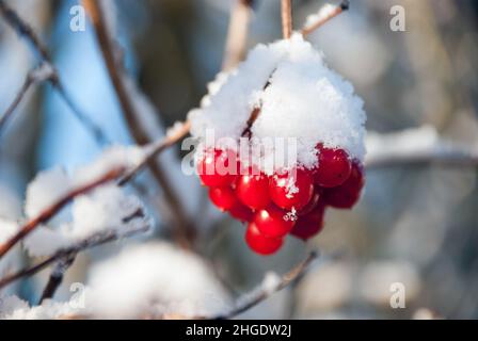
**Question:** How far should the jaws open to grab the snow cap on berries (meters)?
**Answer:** 0.032

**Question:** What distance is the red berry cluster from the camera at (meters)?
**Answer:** 0.157

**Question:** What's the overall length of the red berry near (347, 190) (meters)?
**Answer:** 0.010

